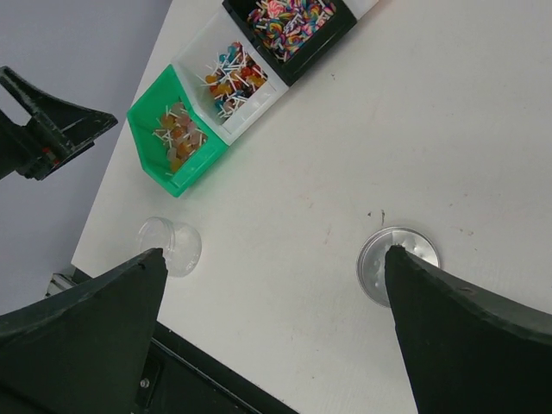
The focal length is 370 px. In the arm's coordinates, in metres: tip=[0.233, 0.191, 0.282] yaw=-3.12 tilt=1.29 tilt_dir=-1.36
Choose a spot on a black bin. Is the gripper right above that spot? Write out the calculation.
Black bin: pixel (291, 69)
Going straight down, the gripper lands at: (431, 307)
Gap right in the picture ≈ -0.126 m
Gap up in the picture ≈ 0.314 m
Picture right, in the arm's axes = (cos(yaw), sin(yaw)) = (cos(-3.12), sin(-3.12)) = (-1.000, -0.022)
Picture up, in the arm's axes = (-sin(yaw), cos(yaw)) = (0.022, -1.000)
Move = gap right × picture right + gap up × picture up = -0.126 × (-1.000, -0.022) + 0.314 × (0.022, -1.000) = (0.133, -0.311) m
Goal = tip + move = (0.233, 0.191) + (0.133, -0.311) = (0.366, -0.120) m
Length of the move = √(0.133² + (-0.311)²) = 0.338 m
Lined up (within 0.02 m)? 0.338 ≥ 0.02, so no
